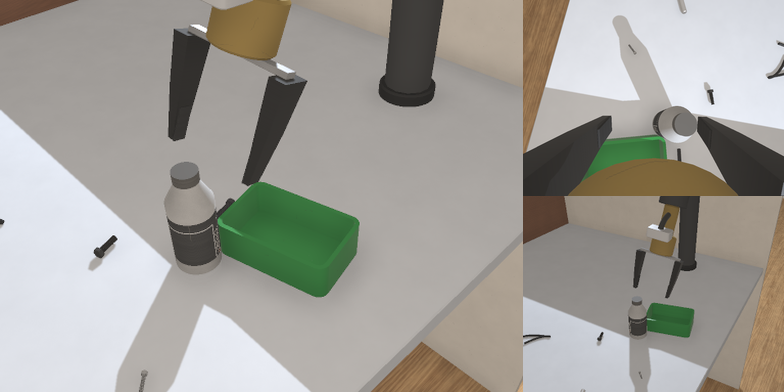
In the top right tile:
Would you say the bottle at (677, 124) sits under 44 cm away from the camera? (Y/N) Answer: Y
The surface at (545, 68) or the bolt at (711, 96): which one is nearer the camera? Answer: bolt at (711, 96)
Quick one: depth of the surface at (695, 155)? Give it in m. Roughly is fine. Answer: 0.33
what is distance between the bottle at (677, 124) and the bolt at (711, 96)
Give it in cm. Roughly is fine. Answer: 18
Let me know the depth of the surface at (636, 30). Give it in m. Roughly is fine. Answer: 0.35
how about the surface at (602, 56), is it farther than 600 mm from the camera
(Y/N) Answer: N
